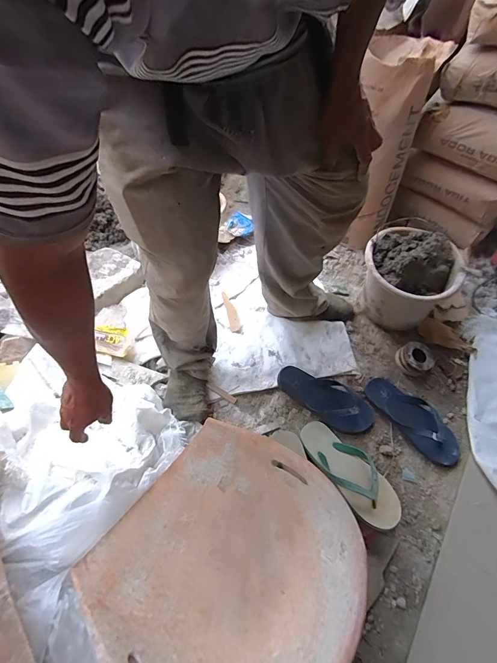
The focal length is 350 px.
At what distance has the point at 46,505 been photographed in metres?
0.640

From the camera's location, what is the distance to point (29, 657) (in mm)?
447

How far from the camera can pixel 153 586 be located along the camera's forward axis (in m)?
0.621

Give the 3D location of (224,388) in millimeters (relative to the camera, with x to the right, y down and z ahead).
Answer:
(-61, 145, 888)

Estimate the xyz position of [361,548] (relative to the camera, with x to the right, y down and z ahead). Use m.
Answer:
(0.177, 0.342, 0.546)

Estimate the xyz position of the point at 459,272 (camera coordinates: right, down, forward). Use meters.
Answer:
(0.531, -0.147, 0.872)

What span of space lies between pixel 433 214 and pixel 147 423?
1.090 m

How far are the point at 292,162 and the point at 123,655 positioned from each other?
0.790m

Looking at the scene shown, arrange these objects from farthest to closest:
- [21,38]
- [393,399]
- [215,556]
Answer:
[393,399] > [215,556] > [21,38]

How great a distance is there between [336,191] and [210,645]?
816mm

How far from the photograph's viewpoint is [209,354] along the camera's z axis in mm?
853

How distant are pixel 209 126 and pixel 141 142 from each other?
3.66 inches

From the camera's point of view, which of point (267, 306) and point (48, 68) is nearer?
point (48, 68)

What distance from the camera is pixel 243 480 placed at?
0.729m

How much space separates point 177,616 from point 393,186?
47.18 inches

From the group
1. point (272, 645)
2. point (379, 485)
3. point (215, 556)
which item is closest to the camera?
point (272, 645)

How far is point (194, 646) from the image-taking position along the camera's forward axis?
0.575m

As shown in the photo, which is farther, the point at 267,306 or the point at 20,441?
the point at 267,306

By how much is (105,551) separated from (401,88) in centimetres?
122.0

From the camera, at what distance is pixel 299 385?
0.877 meters

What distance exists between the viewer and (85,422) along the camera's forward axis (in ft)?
1.800

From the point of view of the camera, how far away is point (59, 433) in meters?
0.791

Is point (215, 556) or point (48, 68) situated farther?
point (215, 556)
